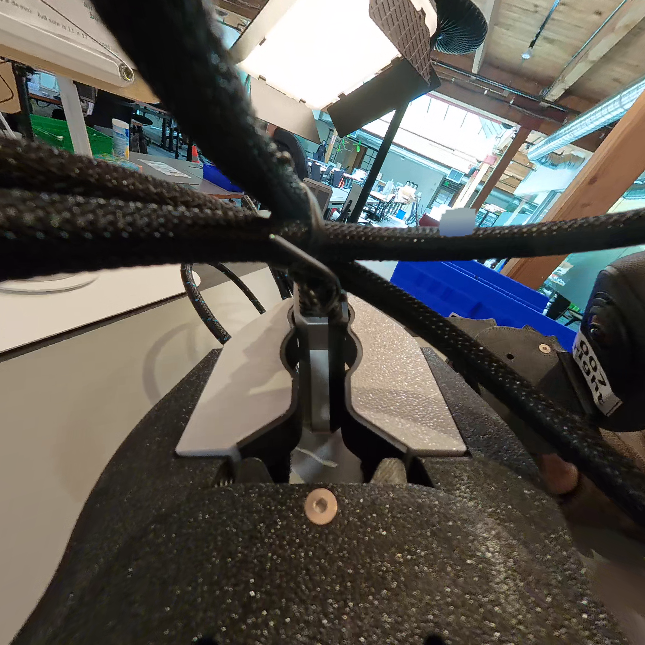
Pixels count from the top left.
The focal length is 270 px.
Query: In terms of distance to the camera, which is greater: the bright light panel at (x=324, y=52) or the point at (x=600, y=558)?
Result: the bright light panel at (x=324, y=52)
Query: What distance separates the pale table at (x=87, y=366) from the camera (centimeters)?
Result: 18.2 centimeters
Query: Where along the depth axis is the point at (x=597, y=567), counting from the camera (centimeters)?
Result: 20.4 centimeters
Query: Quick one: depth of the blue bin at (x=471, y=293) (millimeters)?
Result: 398 millimeters
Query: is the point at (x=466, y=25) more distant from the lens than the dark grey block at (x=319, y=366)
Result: yes
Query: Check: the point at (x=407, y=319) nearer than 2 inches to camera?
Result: no
